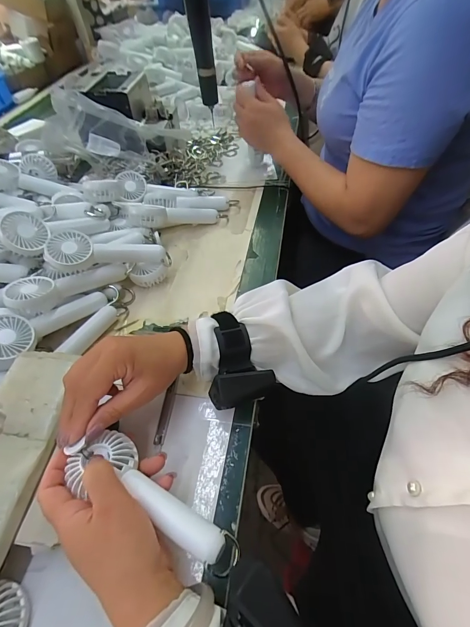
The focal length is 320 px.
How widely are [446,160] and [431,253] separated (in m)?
0.249

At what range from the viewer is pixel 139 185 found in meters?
0.592

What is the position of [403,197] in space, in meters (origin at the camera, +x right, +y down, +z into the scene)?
(0.251, -0.172, 0.482)

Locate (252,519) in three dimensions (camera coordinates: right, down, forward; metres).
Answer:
(0.046, 0.548, 0.864)

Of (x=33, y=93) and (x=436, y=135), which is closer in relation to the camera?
(x=436, y=135)

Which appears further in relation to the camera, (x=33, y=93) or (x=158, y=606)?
(x=33, y=93)

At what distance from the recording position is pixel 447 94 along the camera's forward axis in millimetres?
388

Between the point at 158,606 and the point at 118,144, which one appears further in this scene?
the point at 118,144

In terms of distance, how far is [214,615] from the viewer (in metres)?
0.222

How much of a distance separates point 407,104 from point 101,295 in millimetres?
459

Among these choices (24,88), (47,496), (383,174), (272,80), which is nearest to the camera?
(47,496)

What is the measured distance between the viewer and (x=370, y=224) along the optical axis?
1.711ft

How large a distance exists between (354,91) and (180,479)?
1.818 feet

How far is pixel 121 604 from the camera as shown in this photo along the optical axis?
20.7 cm

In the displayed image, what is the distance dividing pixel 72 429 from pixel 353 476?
0.575 metres

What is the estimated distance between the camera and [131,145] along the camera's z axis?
0.624 m

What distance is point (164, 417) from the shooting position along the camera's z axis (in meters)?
0.363

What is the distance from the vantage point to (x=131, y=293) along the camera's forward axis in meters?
0.477

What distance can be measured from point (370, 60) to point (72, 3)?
4.677ft

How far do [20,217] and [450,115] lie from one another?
0.556m

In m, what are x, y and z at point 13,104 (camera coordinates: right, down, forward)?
(-0.719, -0.682, 1.055)

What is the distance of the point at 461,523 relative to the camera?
0.200 meters

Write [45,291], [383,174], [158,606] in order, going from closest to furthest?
[158,606]
[45,291]
[383,174]
